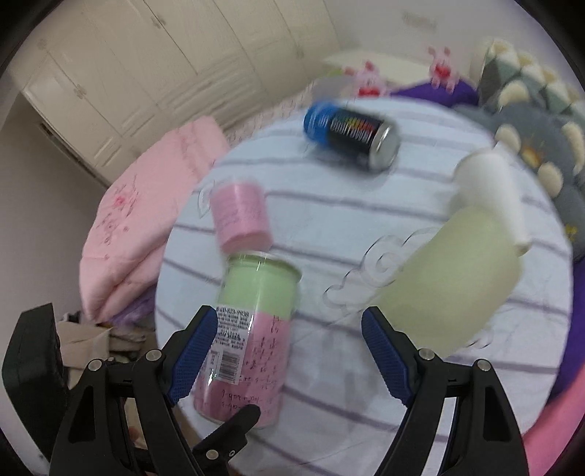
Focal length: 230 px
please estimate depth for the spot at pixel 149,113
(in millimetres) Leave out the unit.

1251

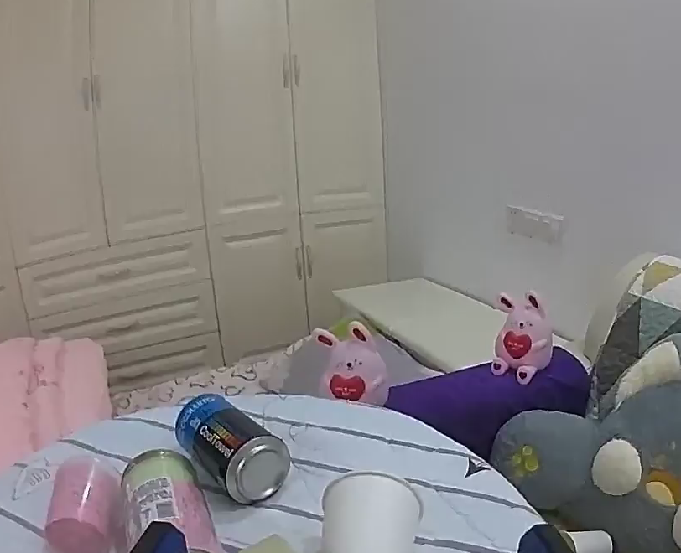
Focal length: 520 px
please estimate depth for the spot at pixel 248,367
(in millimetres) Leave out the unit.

1717

